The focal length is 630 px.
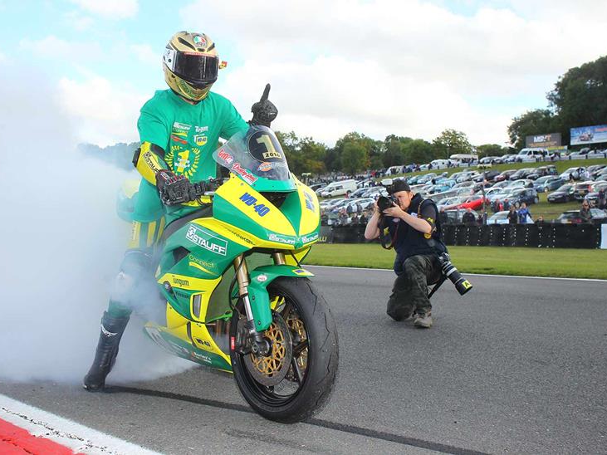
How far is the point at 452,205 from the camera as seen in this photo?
37482 millimetres

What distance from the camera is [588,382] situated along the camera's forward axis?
445 centimetres

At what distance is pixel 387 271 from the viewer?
44.2ft

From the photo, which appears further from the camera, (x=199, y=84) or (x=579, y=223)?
(x=579, y=223)

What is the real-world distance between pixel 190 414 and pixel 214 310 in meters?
0.62

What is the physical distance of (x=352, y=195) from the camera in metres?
54.6

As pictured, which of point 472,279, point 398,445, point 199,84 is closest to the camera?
point 398,445

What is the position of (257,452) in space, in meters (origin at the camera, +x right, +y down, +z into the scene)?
(-0.22, 1.09, 3.05)

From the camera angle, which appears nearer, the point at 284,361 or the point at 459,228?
the point at 284,361

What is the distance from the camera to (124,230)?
5.17 meters

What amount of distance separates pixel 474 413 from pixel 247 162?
197 cm

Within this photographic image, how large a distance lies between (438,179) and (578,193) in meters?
26.5

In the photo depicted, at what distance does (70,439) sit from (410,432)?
1752mm

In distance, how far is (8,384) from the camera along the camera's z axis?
4263 mm

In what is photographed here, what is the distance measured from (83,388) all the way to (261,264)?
4.97 ft

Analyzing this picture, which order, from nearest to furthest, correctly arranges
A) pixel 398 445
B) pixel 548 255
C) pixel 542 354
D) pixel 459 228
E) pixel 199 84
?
pixel 398 445 < pixel 199 84 < pixel 542 354 < pixel 548 255 < pixel 459 228

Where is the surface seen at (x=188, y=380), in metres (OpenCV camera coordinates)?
(-0.81, 1.08, 4.45)

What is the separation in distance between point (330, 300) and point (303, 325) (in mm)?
5346

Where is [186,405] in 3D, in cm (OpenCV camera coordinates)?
(-72, 109, 385)

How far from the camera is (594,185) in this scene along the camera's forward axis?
36.6 metres

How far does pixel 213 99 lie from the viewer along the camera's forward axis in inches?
175

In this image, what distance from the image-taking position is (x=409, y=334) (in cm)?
633

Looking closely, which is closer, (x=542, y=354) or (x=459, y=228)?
(x=542, y=354)
